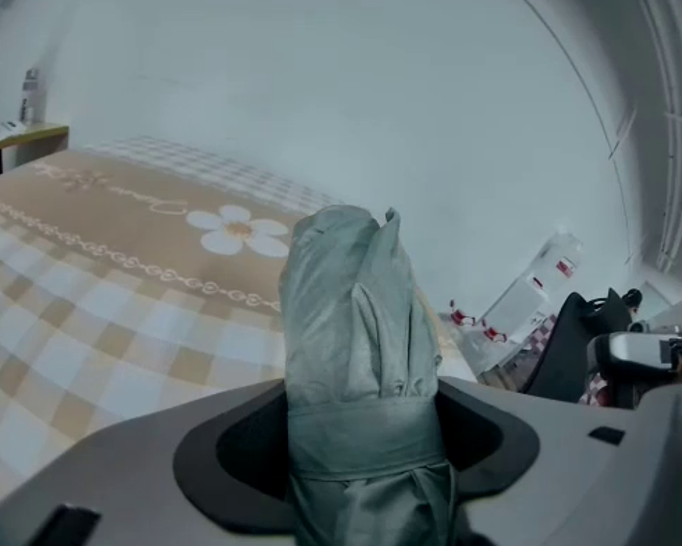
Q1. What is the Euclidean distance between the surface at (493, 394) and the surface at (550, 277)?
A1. 159.8 cm

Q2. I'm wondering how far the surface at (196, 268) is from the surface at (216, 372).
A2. 13.8 cm

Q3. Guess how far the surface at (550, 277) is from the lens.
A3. 100.0 cm

